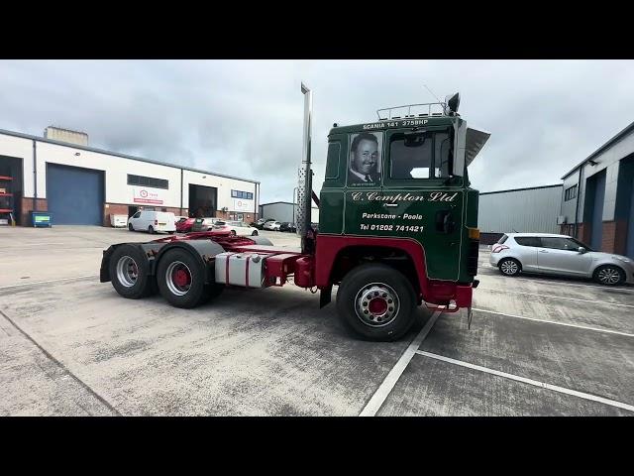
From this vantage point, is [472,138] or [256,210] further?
[256,210]

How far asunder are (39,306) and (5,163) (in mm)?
31148

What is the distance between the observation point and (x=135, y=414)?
2.68m

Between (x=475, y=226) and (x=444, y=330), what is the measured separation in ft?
6.22

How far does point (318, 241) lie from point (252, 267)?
1390 mm

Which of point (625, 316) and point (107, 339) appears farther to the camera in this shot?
point (625, 316)

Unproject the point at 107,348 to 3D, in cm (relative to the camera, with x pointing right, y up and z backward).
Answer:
(-269, -142, -400)

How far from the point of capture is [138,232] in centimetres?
2811

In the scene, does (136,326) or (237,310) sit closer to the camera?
(136,326)

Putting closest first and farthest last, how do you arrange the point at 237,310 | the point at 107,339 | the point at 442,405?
the point at 442,405, the point at 107,339, the point at 237,310

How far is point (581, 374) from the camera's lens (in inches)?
146

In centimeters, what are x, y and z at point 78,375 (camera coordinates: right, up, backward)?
(-252, -145, -329)

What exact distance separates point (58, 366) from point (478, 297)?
8.20 m

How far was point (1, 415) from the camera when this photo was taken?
2.60 m

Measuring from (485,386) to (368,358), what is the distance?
52.0 inches

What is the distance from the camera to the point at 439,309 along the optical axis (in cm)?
435

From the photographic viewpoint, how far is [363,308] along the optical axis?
14.5 feet

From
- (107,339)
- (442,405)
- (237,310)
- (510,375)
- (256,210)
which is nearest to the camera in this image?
(442,405)

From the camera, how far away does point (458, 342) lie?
463cm

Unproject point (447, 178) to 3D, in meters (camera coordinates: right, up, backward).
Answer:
(1.71, 0.79, -4.10)

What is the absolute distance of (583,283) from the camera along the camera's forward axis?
33.9 feet

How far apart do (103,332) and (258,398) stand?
3.00m

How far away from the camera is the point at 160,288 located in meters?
6.02
